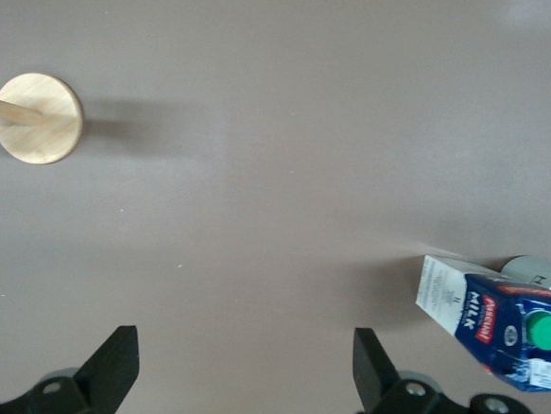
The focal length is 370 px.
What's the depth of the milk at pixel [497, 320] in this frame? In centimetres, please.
34.5 centimetres
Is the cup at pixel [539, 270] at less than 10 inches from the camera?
no
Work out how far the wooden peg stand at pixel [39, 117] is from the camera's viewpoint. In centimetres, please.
49.4 centimetres
